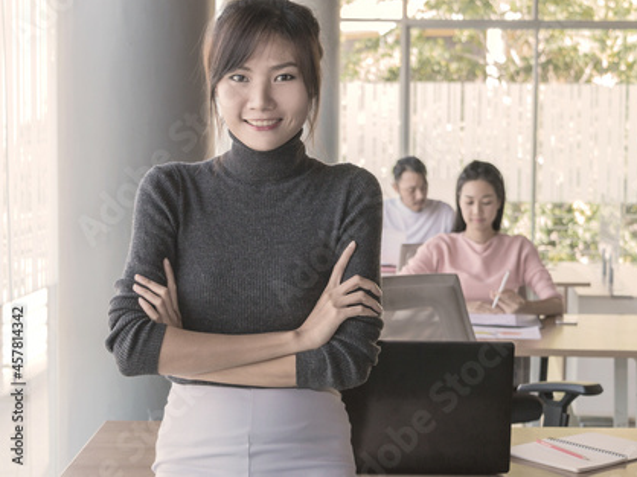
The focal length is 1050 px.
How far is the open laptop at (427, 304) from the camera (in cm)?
314.3
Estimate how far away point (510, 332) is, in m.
4.29
